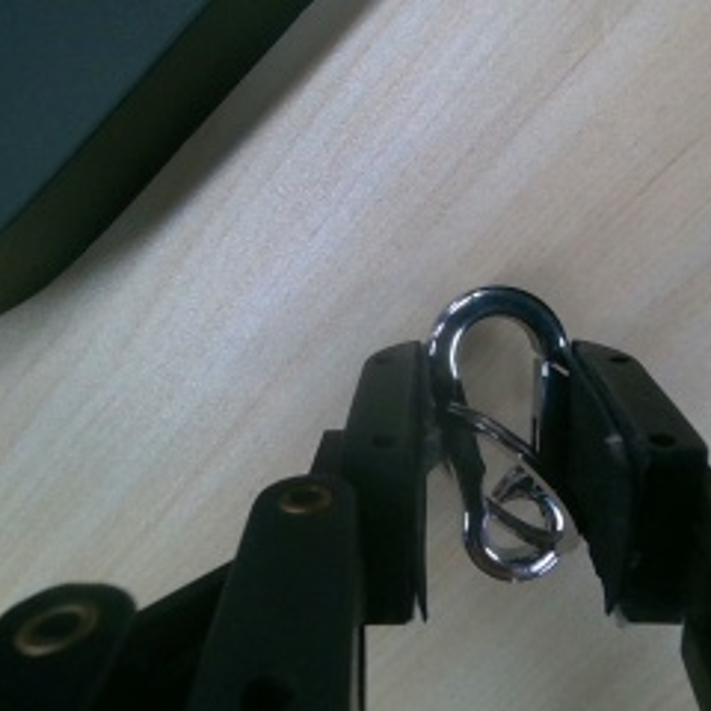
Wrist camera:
I'm about to grab the small silver carabiner clip. How wide is it? Say it as you would aloud.
two centimetres
how long is the small silver carabiner clip
Say it as you would aloud.
four centimetres
